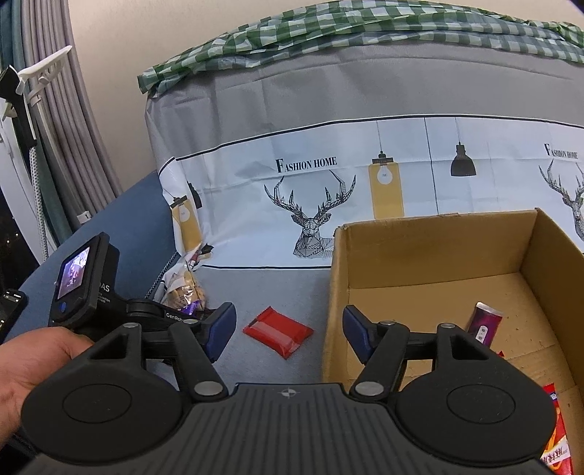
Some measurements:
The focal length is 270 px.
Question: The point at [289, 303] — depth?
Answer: 15.6 in

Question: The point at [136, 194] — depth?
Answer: 19.6 in

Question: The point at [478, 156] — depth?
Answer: 16.7 in

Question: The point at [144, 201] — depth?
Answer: 19.4 in

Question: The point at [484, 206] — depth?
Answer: 16.9 in

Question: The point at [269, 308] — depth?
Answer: 15.2 in

